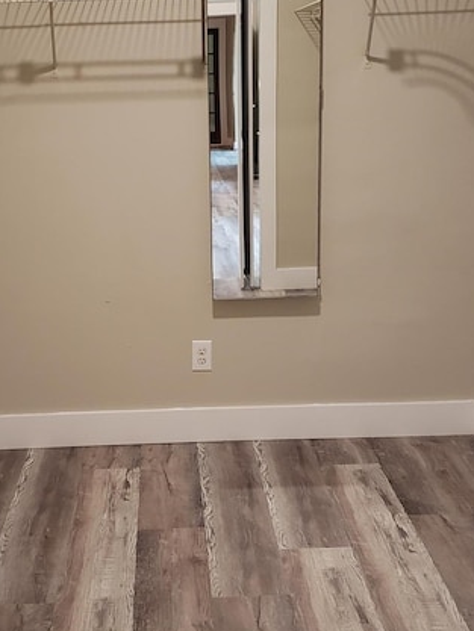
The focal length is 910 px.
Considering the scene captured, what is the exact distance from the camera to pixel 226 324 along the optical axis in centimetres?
335

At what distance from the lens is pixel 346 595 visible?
2437mm

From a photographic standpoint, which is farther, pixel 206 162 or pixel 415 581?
pixel 206 162

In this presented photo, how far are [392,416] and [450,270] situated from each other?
0.58 meters

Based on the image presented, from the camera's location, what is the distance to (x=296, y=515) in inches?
113

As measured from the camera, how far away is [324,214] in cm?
326

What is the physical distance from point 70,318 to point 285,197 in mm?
885

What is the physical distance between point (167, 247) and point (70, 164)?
45cm

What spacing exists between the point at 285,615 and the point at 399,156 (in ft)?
5.45

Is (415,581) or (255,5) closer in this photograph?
(415,581)

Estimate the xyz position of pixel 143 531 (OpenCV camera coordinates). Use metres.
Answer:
(-0.29, 0.66, 2.76)

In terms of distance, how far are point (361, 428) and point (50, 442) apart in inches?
46.1

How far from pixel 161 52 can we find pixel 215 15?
0.22 m

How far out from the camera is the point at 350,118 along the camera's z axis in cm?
319

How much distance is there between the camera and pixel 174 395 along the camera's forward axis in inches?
134

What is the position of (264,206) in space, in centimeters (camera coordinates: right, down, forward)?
(9, -38, 323)

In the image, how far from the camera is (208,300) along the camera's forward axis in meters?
3.32

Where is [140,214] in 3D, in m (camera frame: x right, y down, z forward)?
(-0.34, -0.36, 3.21)

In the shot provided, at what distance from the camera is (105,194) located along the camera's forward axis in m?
3.19

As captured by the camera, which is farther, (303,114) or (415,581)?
(303,114)

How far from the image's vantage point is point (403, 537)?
2734 mm
